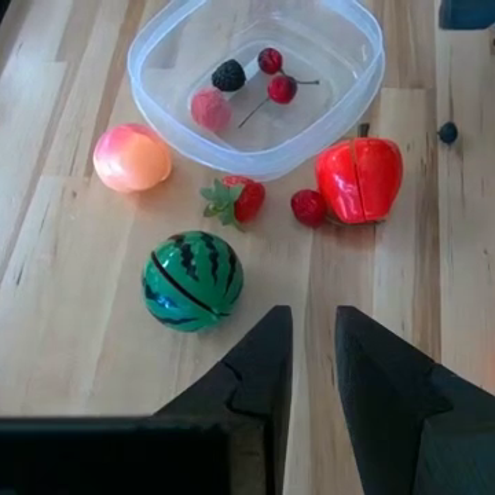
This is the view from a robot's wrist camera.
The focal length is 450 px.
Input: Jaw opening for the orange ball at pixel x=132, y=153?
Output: 52 mm
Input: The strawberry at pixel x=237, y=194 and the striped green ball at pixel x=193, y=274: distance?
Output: 77 mm
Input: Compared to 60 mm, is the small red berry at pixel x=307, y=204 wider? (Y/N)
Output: N
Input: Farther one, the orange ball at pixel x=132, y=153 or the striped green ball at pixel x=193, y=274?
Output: the orange ball
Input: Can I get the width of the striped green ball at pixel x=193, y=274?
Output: 55 mm
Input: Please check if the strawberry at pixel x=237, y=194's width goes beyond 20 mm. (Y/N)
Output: Y
